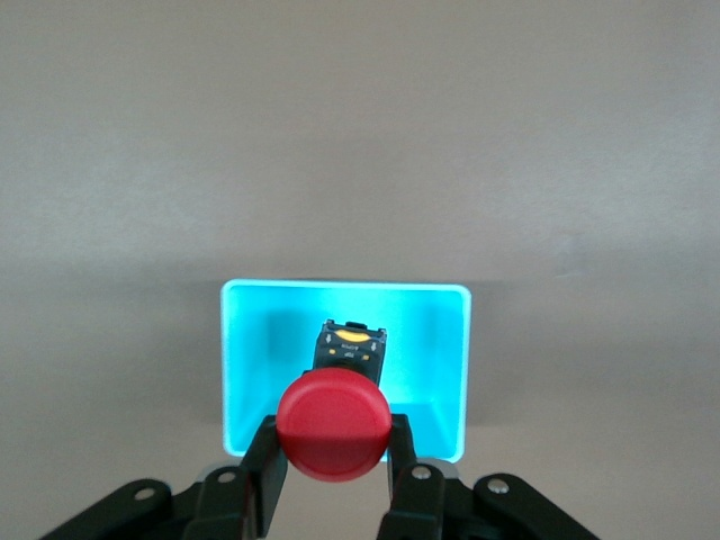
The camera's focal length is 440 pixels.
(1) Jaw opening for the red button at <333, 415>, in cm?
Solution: Looks like 3.7 centimeters.
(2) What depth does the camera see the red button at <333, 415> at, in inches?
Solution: Approximately 5.5 inches.
